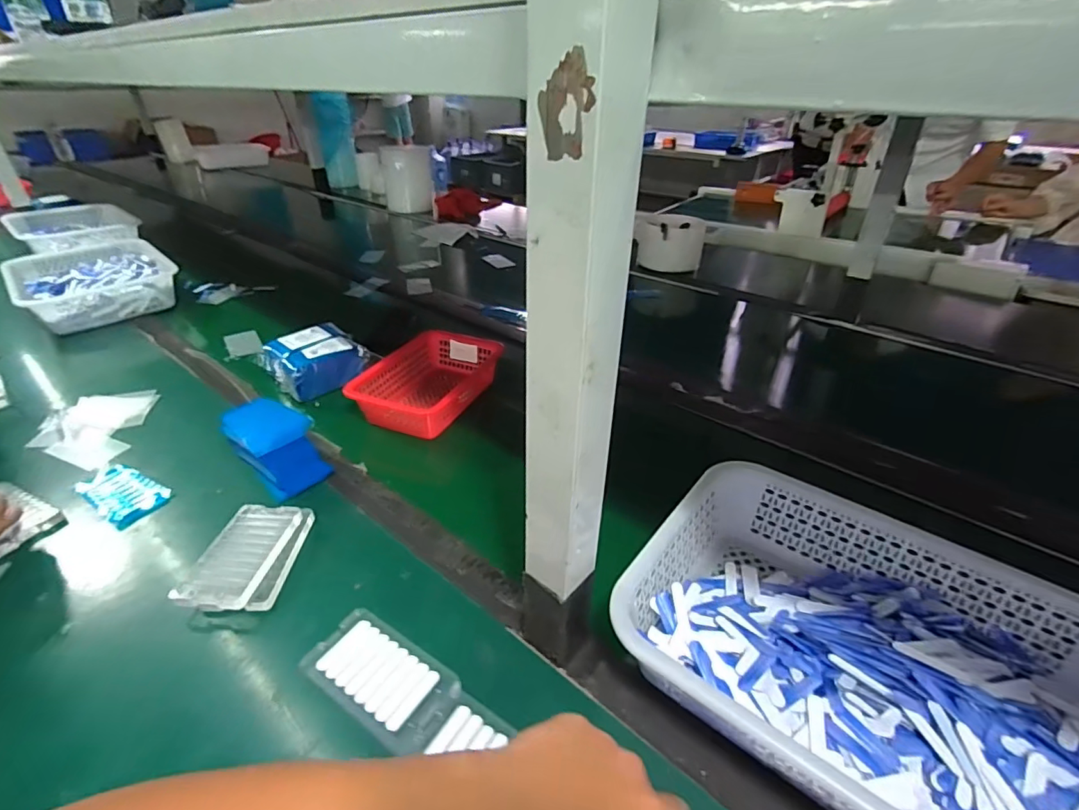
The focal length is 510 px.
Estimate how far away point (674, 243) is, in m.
1.24
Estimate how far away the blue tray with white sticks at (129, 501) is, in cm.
61.2
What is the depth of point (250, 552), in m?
0.51
